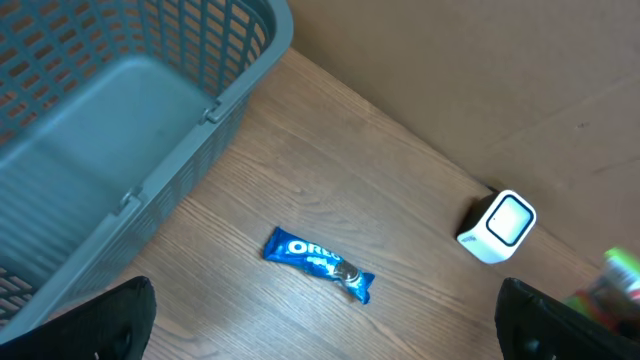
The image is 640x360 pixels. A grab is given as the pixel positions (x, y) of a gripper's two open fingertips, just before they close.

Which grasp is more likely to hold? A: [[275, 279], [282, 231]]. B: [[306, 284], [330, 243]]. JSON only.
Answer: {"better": "B", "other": "off_balance"}

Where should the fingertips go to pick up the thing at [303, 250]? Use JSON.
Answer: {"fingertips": [[312, 282], [327, 246]]}

